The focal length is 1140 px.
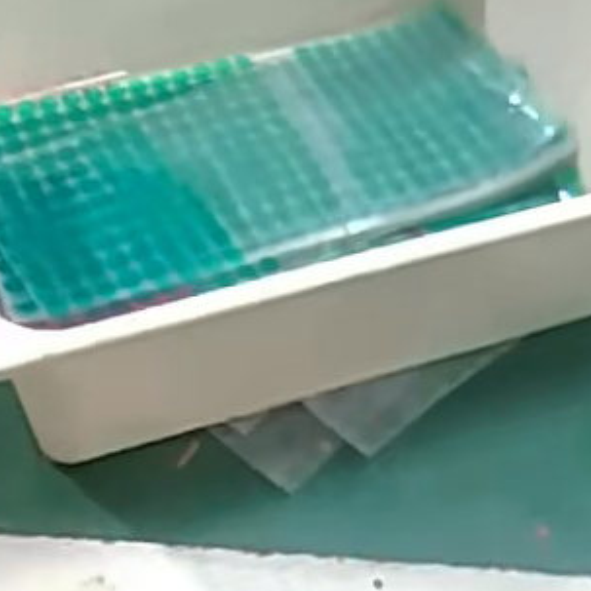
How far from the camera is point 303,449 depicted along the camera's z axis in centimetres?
51.5

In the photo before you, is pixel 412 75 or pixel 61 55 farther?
pixel 61 55

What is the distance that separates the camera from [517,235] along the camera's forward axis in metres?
0.453

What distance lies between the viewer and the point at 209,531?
18.87 inches

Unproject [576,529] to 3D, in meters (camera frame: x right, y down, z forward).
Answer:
(0.121, 0.102, 0.504)

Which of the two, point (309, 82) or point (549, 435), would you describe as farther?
point (309, 82)

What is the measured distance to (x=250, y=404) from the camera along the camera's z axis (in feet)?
1.671

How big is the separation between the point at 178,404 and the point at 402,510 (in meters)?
0.107

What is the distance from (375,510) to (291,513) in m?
0.036

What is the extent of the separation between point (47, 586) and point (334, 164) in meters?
0.267

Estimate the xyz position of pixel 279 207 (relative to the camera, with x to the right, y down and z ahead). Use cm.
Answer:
(-0.8, -4.5, 58.3)

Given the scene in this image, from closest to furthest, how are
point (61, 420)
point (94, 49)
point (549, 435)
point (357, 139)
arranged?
point (61, 420)
point (549, 435)
point (357, 139)
point (94, 49)

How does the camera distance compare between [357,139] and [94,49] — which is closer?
[357,139]

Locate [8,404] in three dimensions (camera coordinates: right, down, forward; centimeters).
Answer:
(-13.1, 5.0, 51.2)

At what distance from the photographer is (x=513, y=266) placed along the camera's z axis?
46.8 centimetres

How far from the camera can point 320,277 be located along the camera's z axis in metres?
0.423

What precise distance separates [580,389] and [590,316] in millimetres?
44

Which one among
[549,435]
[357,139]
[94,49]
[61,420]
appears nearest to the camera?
[61,420]

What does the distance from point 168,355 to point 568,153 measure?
28.1 cm

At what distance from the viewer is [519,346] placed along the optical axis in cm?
56.5

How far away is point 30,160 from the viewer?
0.582 metres

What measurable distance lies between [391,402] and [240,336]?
0.116 m

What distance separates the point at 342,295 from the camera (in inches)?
17.01
